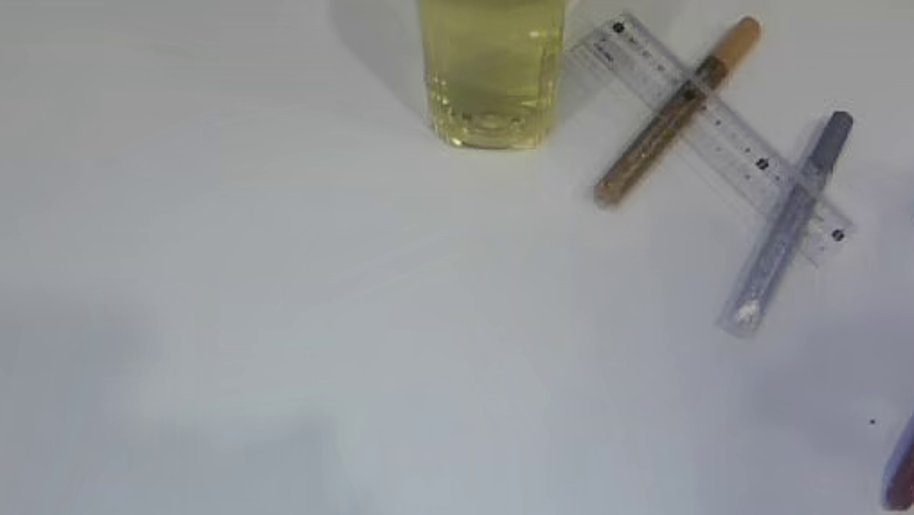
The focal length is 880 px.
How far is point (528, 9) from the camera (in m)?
0.345
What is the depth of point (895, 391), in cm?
41.8
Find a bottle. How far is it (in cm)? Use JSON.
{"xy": [490, 36], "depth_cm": 35.5}
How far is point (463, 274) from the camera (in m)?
0.415
